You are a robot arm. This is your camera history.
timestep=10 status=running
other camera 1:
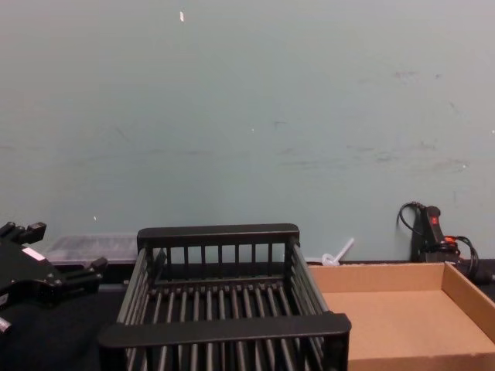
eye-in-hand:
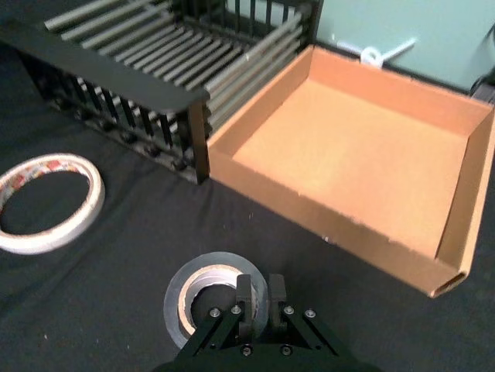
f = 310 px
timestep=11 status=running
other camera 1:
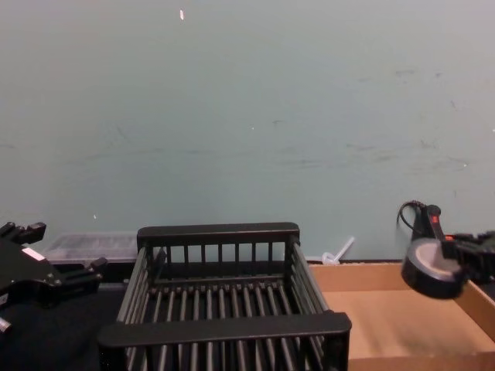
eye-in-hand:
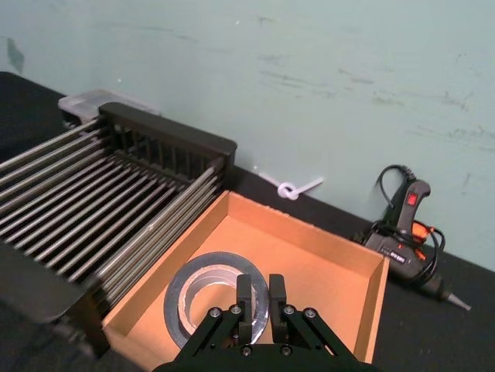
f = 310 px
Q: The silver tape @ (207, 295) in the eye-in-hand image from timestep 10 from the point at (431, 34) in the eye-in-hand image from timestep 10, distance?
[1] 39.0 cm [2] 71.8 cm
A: 1
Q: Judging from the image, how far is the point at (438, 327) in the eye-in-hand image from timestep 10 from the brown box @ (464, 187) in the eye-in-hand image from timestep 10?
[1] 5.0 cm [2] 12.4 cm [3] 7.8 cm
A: 2
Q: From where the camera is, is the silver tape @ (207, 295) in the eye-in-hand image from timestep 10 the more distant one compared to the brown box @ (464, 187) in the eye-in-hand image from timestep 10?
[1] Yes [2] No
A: 2
